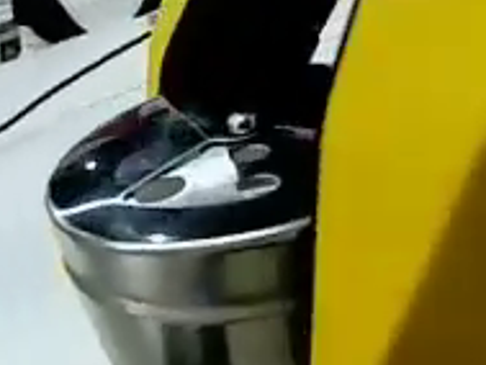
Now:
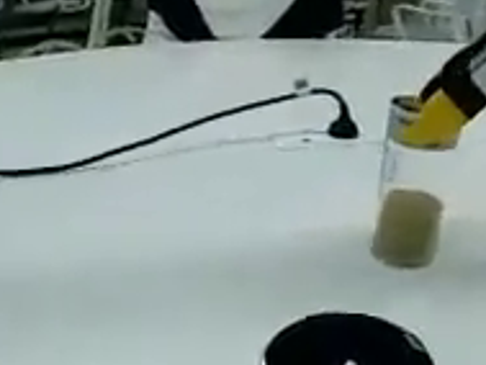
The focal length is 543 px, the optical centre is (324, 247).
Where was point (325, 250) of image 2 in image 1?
hidden
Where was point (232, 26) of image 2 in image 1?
[102, 16]
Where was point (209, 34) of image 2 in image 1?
[80, 29]
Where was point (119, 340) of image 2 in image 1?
out of view
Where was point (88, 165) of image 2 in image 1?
out of view
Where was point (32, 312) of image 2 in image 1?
out of view
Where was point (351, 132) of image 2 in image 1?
hidden
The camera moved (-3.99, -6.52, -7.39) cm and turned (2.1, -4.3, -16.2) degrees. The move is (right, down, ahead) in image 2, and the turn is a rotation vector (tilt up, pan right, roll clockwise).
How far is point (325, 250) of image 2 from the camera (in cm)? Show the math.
In image 1: hidden, so can't triangulate
Depth by eye: about 43.8 cm
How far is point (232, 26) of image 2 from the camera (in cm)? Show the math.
In image 1: (102, 16)
Lens distortion: too large to triangulate
Depth by eye: about 118.6 cm
